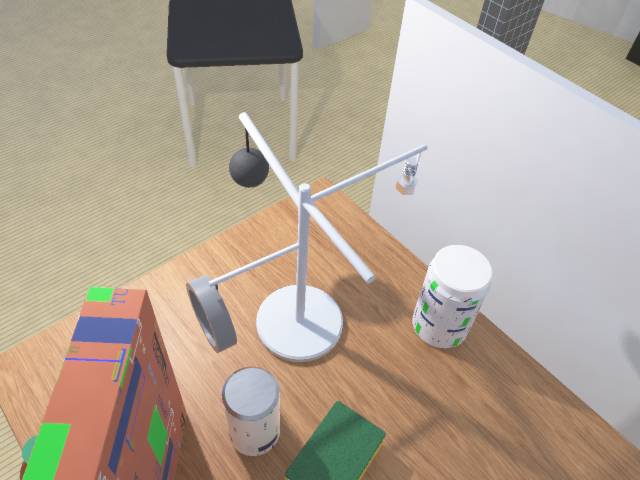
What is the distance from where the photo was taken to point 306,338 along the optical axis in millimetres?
813

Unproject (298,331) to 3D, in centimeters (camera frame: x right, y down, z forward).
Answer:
(-3.1, 13.3, 82.0)

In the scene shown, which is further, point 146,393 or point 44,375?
point 44,375

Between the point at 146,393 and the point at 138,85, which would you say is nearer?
the point at 146,393

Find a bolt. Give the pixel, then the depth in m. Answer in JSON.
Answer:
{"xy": [408, 178], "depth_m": 0.723}

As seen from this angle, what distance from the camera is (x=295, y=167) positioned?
216.2cm

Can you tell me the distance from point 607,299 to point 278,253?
1.755 ft

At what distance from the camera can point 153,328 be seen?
56.0 cm

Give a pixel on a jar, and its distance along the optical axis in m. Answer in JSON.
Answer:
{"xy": [451, 295], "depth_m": 0.732}

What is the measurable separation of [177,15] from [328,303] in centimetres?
148.9

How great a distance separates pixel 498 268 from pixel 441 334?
0.296m

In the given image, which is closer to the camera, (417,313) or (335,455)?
(335,455)

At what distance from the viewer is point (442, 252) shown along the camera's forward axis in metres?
0.756

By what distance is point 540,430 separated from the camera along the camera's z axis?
2.486ft

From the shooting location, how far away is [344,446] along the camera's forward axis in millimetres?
690

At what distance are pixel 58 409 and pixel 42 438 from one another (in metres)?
0.024

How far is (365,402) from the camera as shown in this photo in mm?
771

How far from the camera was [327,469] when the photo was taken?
0.672 meters

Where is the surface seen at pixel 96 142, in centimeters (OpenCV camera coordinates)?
(-86.9, -37.9, 219.7)
